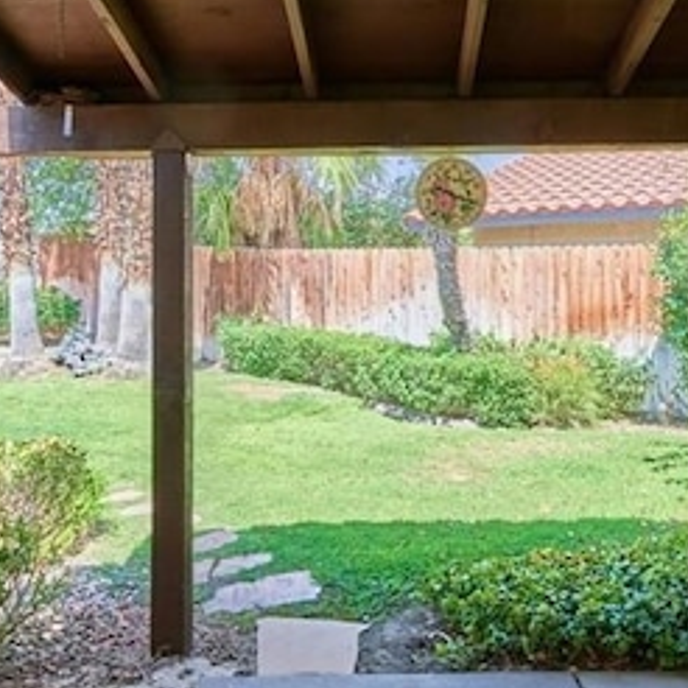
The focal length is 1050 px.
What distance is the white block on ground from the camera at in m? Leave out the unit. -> 4.06
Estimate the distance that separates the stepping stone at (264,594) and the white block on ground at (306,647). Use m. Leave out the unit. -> 0.70
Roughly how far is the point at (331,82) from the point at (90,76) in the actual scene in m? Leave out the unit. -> 0.87
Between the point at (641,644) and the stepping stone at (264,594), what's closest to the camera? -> point at (641,644)
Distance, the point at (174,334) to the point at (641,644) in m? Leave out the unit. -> 2.06
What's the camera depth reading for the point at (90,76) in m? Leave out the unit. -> 3.79
